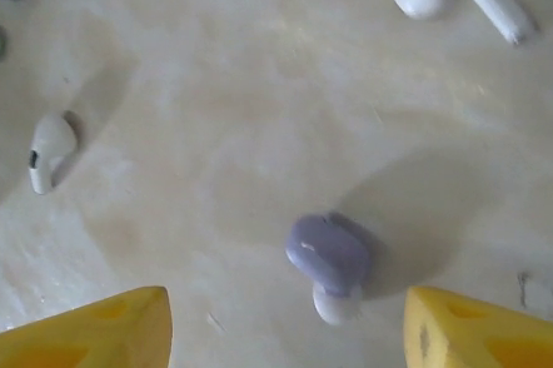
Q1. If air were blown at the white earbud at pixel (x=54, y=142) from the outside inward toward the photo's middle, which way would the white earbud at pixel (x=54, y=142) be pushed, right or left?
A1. right

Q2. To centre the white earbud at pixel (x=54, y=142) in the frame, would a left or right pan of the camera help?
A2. left

